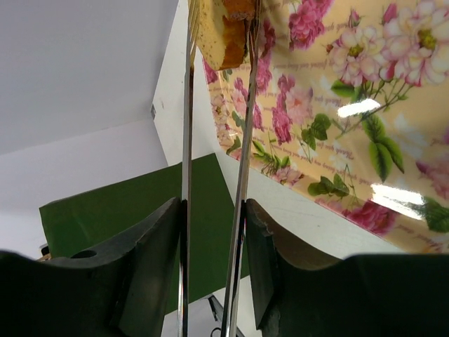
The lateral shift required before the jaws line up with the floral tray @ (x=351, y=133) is 89 millimeters right.
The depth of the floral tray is 178 millimeters.
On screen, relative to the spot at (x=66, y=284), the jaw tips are higher.
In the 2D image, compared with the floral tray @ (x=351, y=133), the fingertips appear lower.
